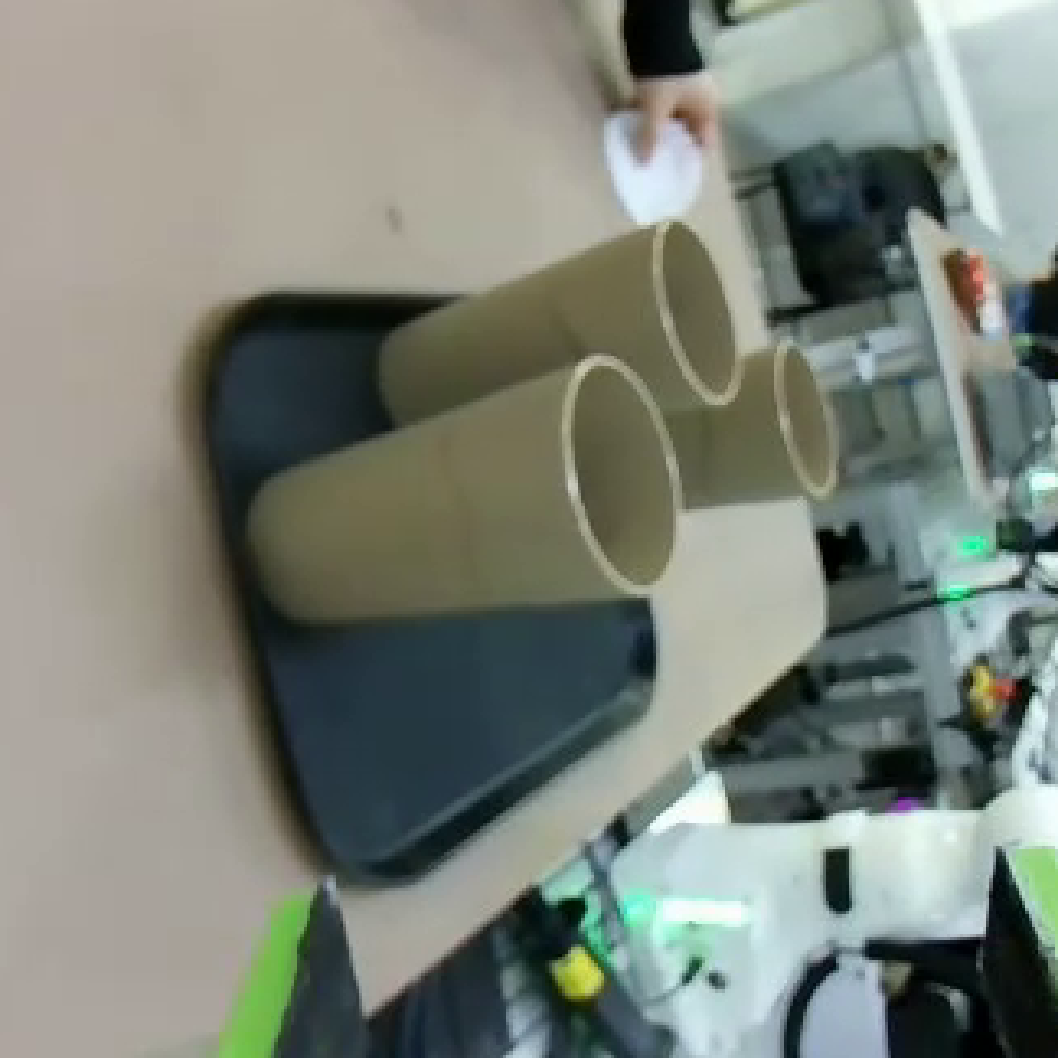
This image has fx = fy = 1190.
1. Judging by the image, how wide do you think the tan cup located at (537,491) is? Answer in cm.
7.1 centimetres
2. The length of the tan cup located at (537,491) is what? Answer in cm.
16.7 centimetres
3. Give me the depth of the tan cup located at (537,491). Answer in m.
0.387 metres
